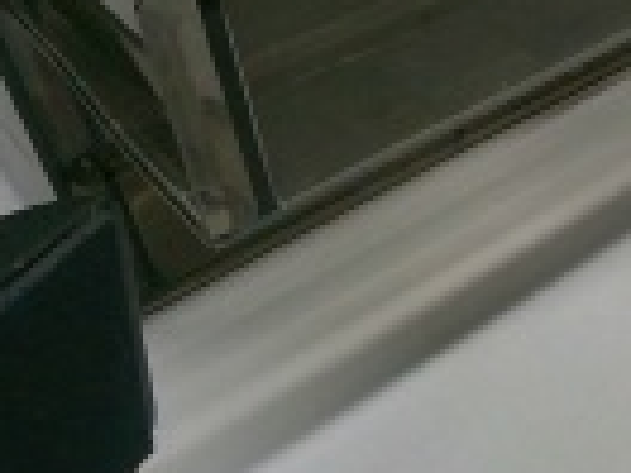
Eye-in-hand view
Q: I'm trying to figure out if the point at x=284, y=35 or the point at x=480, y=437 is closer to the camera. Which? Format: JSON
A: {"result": "point at x=284, y=35"}
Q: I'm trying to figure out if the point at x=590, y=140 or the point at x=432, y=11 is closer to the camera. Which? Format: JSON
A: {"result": "point at x=432, y=11"}
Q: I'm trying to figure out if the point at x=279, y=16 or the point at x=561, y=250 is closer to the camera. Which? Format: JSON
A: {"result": "point at x=279, y=16"}
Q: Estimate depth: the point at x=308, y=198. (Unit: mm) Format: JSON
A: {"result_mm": 125}
